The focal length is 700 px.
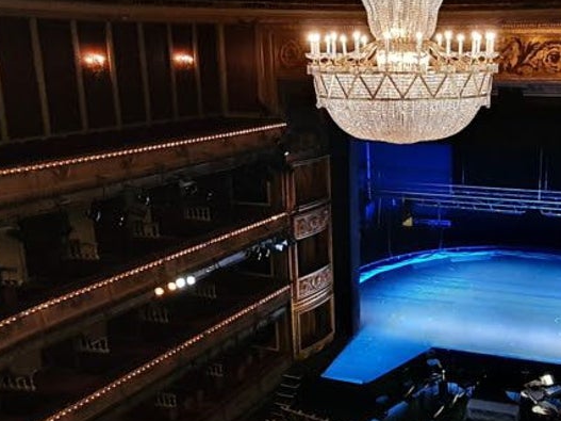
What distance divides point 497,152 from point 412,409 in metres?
9.26

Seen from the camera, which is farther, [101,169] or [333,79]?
[101,169]

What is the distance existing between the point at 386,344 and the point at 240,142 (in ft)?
18.4

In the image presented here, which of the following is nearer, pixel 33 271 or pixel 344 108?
pixel 344 108

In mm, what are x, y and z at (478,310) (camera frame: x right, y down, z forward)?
(5034, 2540, 17039)

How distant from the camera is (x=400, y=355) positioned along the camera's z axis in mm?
14851

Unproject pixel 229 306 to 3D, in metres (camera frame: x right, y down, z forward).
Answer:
(-1.01, 2.01, 14.74)

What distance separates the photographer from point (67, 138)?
13022mm

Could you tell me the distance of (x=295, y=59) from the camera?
48.4 ft

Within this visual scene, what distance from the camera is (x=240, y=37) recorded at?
1530 centimetres

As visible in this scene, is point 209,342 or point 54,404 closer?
point 54,404

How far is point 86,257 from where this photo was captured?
13241mm

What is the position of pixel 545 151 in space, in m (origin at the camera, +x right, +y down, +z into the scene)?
(7.83, -1.75, 19.74)

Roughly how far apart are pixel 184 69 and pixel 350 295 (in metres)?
6.22

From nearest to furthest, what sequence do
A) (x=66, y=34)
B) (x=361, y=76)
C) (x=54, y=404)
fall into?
(x=361, y=76) < (x=54, y=404) < (x=66, y=34)

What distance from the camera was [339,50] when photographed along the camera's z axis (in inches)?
562

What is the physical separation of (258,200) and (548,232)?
1053 cm

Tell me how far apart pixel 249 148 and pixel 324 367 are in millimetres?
4949

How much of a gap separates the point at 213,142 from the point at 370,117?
23.6ft

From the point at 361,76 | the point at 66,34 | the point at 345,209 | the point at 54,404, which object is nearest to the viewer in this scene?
the point at 361,76

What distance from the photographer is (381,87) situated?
615 cm

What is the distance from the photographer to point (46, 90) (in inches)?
509

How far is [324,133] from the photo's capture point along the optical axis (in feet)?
51.9
